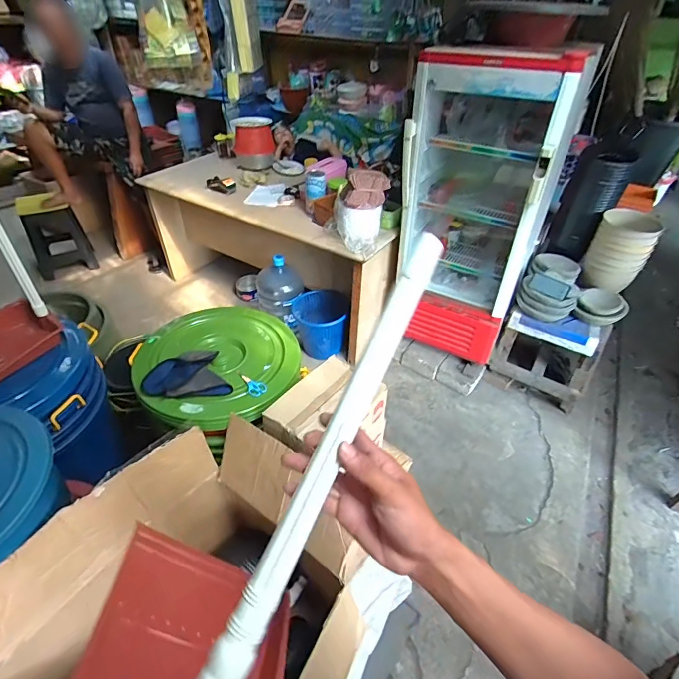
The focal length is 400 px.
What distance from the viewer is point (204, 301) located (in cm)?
256.8

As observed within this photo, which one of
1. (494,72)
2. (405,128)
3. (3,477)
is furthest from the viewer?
(405,128)

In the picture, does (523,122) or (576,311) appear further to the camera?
(576,311)

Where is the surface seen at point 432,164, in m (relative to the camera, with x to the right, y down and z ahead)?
(0.392, -0.738, 1.689)

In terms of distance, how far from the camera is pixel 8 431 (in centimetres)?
83.4

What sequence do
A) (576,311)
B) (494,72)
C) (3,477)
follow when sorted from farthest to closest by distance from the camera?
(576,311), (494,72), (3,477)

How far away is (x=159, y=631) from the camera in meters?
0.52

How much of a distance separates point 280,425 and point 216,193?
4.977 ft

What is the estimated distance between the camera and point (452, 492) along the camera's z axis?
1.62 m

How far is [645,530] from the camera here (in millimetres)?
1510

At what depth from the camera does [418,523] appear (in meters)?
0.36

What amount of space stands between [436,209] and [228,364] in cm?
109.7

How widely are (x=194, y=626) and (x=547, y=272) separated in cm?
183.4

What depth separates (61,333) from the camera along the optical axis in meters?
1.18

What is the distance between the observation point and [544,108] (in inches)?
53.55

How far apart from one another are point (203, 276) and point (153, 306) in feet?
1.26

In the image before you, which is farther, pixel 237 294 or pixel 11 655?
pixel 237 294

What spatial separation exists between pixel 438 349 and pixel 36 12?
258.1 cm

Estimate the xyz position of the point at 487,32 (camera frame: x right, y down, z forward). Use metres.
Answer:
(0.476, -0.990, 1.292)

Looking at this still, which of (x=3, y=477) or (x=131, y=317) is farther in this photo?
(x=131, y=317)

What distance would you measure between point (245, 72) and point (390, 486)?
1.99 metres

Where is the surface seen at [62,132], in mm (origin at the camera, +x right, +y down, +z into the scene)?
(-1559, -1166, 2253)

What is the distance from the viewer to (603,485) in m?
1.69
